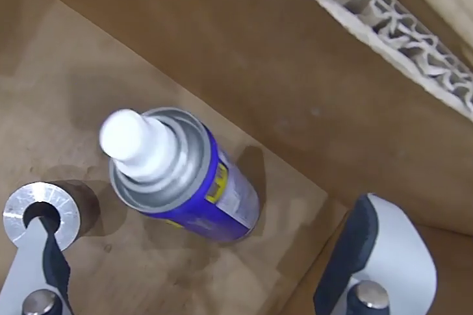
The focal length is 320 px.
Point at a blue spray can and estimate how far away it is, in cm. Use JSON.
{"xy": [168, 167], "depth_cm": 10.6}
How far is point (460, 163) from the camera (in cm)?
9.2
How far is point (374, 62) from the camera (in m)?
0.075
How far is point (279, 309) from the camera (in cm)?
23.3
